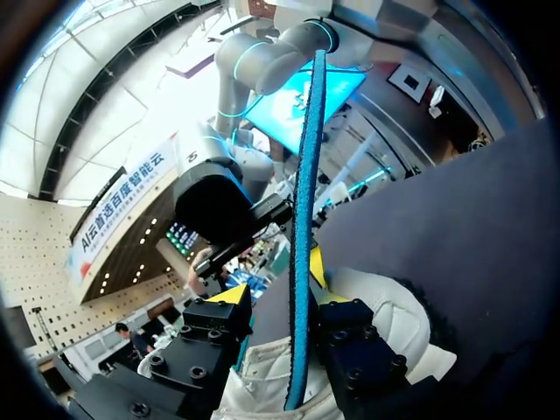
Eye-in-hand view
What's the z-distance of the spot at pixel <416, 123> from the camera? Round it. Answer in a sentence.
The spot at pixel <416, 123> is at a depth of 4 ft.
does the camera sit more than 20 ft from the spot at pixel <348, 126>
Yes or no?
no
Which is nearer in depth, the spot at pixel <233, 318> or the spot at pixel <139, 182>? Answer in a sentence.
Between the spot at pixel <233, 318> and the spot at pixel <139, 182>, the one closer to the camera is the spot at pixel <233, 318>.
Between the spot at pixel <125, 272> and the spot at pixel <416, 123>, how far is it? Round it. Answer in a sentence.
A string stretched from the spot at pixel <416, 123> to the spot at pixel <125, 272> would measure 30 ft.
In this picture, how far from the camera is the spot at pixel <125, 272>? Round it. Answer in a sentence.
Seen from the camera, the spot at pixel <125, 272> lies at a depth of 17 ft.
